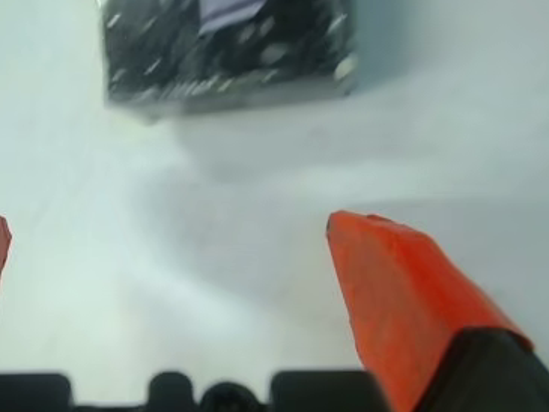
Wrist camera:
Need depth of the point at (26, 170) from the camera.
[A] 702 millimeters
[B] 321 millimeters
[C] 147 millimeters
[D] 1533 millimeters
C
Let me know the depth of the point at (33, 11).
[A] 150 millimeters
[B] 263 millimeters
A
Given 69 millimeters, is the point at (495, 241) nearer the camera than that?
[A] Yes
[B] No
B
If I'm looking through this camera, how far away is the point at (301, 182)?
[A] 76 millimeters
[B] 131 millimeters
B
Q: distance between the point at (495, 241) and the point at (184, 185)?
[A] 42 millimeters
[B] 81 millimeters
B
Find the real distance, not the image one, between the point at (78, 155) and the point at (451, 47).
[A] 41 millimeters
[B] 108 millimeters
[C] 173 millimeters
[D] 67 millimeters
B
